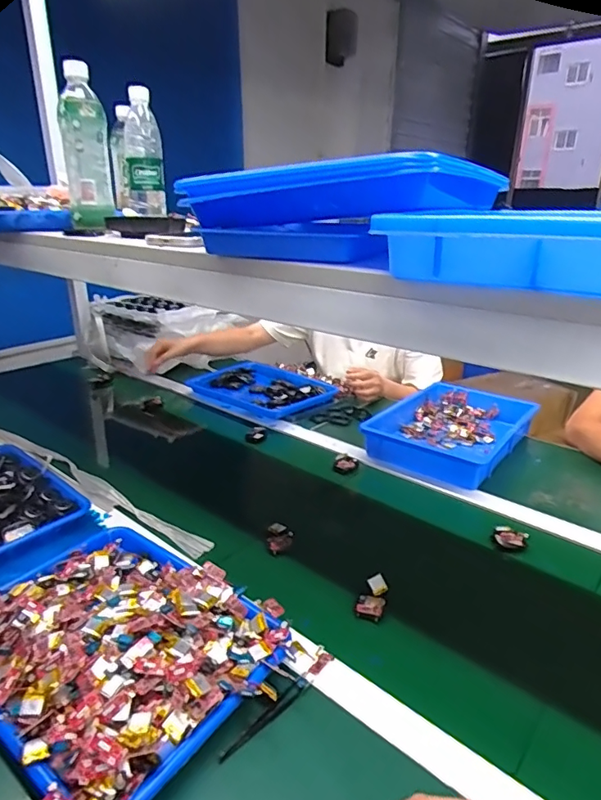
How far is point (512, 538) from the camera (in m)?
0.753
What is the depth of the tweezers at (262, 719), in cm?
50.3
